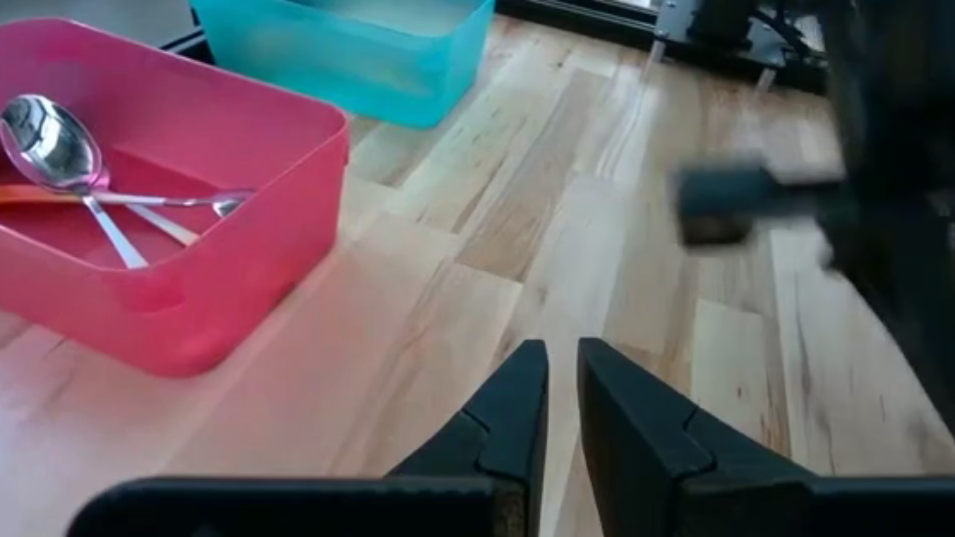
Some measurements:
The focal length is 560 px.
> Along the line the hand is pointing, how far ahead of the fingertips does the silver spoon bowl located at 42,136 lie?
The forward offset of the silver spoon bowl located at 42,136 from the gripper's fingertips along the gripper's axis is 0.166 meters.
> Should the gripper go up or down in the onboard camera view so it's aimed squarely at the silver spoon bowl located at 42,136?
For the jaws to point directly at the silver spoon bowl located at 42,136, the camera frame direction is up.
> Is the silver spoon bowl located at 42,136 located at the right of the gripper, in this picture?
no
